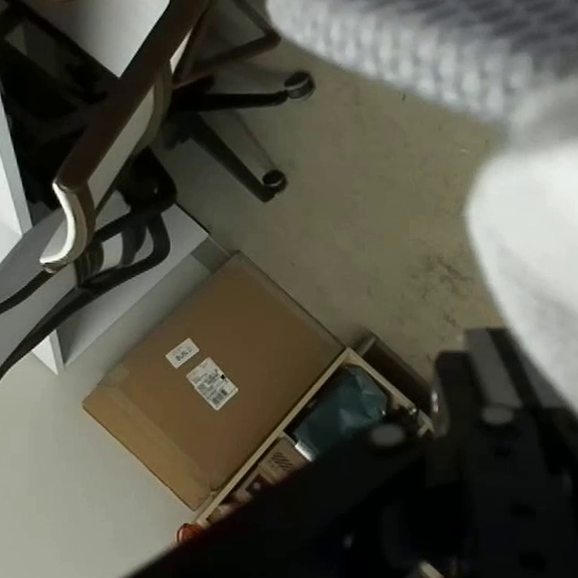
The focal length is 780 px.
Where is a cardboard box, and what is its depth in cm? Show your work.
Position in the image: (220, 370)
Edges: (137, 459), (289, 297)
Apparent size = √((289 − 137)² + (459 − 297)²) = 222 px
Actual size ≈ 66.8 cm
Depth = focal length × actual size / apparent size = 780 × 66.8 / 222 = 234.7 cm
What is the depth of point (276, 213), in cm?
224.5
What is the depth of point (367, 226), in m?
2.016
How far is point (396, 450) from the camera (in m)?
0.117
